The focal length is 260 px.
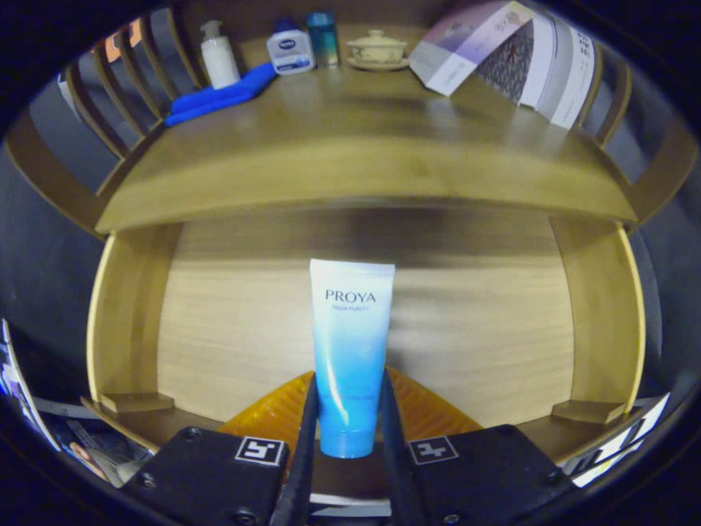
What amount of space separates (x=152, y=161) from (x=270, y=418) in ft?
1.010

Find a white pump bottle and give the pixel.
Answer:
(218, 55)

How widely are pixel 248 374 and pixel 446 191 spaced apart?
0.245 meters

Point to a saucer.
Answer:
(378,67)

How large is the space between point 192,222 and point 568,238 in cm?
46.6

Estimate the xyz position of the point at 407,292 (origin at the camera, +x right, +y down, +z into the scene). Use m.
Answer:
(0.054, 0.031, 0.235)

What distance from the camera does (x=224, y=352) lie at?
0.741 ft

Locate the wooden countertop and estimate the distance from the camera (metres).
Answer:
[362,152], 0.157 metres

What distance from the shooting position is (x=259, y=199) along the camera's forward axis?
0.487ft

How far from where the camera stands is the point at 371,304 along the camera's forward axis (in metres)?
0.124

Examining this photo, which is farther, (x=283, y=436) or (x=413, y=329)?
(x=413, y=329)

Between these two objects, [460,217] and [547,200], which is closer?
[547,200]

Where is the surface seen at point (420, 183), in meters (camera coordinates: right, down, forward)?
(0.041, -0.054, 0.141)

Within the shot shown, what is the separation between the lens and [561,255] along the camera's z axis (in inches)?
8.65

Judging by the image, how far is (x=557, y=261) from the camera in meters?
0.225

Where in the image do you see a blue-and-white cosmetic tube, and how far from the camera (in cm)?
[348,356], 11.8 cm

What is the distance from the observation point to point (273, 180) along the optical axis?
6.06 inches

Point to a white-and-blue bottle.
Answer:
(290,49)

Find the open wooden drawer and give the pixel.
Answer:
[127,315]

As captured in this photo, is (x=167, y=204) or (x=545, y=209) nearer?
(x=545, y=209)

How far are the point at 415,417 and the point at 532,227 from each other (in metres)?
0.277

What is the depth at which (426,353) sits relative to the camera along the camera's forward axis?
0.682ft

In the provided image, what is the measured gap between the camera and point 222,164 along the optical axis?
0.171 m
